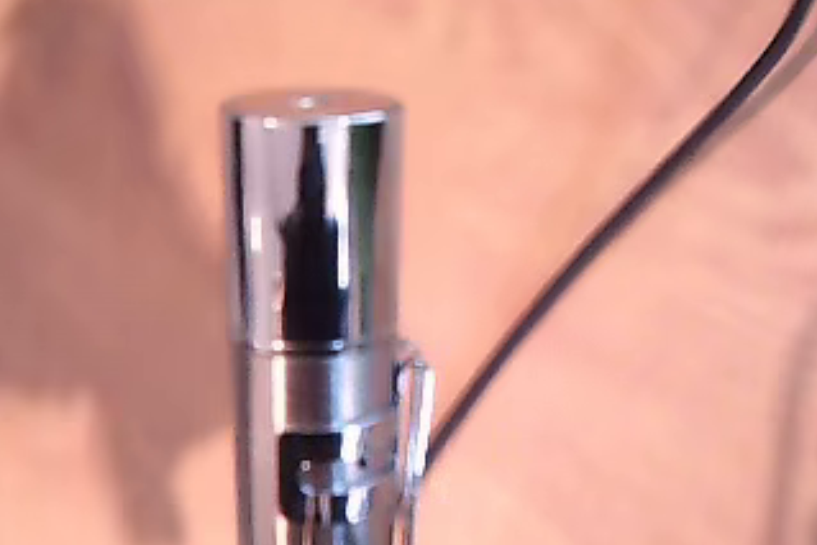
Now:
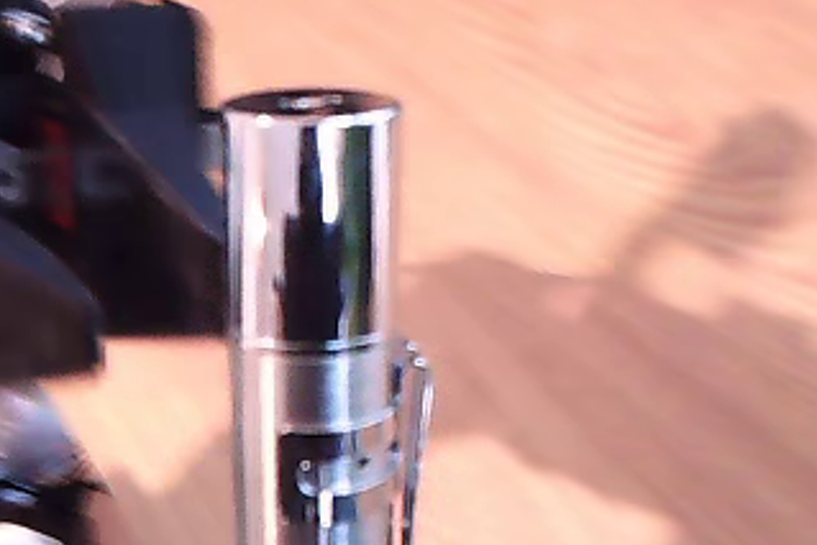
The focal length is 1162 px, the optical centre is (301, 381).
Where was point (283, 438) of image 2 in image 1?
moved
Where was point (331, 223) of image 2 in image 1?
moved
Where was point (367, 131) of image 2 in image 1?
moved
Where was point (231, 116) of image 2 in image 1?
moved
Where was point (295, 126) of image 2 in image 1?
moved
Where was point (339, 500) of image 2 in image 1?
moved
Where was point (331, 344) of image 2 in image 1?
moved
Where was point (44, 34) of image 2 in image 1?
out of view
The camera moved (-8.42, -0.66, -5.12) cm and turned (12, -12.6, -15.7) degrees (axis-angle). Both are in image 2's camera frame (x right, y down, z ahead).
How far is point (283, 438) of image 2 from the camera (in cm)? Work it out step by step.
In image 1: it moved, so can't triangulate
Depth ~ 10.9 cm
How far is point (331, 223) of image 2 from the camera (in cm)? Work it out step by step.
In image 1: it moved, so can't triangulate
Depth ~ 10.1 cm
